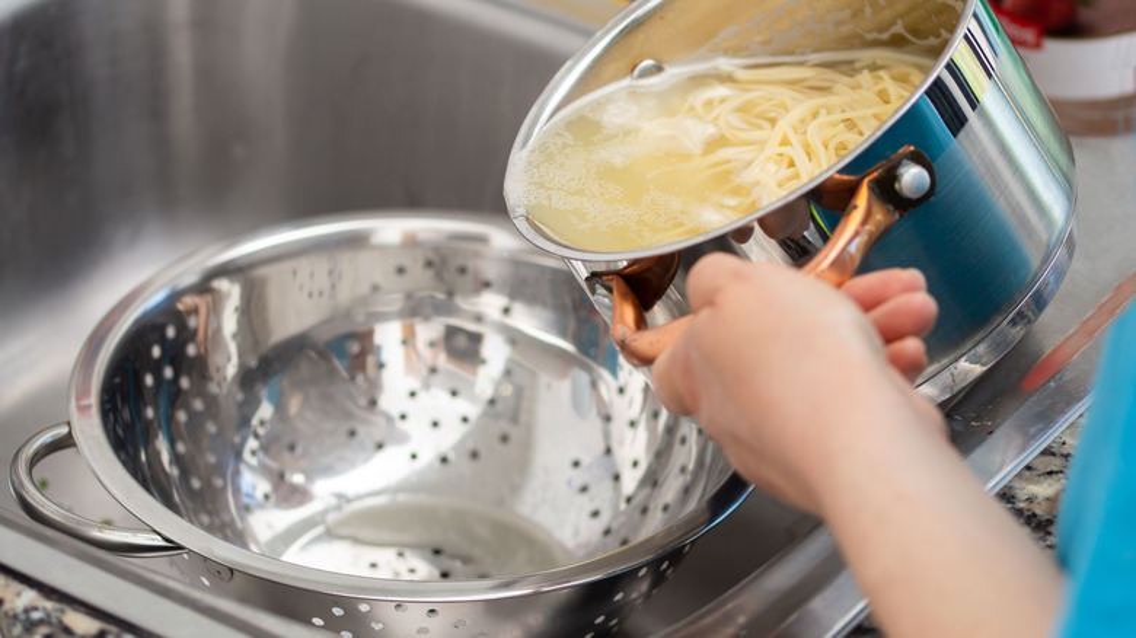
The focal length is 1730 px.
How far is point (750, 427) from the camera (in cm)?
51.3
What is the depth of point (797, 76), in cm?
72.6
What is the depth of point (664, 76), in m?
0.742
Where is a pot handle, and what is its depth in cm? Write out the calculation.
Location: (825, 265)
Edges: (615, 341), (932, 175)
Span in the image = √((932 - 615)² + (341 - 175)²) = 358 px
Physical span ≈ 12.0 cm
Distance from the camera = focal length · physical span / span in the image = 1730 · 12.0 / 358 = 58.0 cm
